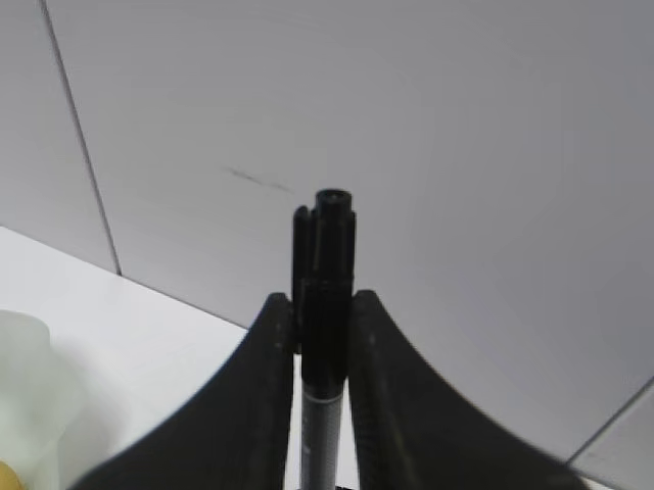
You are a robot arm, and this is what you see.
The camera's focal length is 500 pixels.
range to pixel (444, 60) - 0.21 m.
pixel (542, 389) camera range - 0.31 m.
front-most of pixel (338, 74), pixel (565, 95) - Pixel (565, 95).
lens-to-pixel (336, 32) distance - 0.23 m.
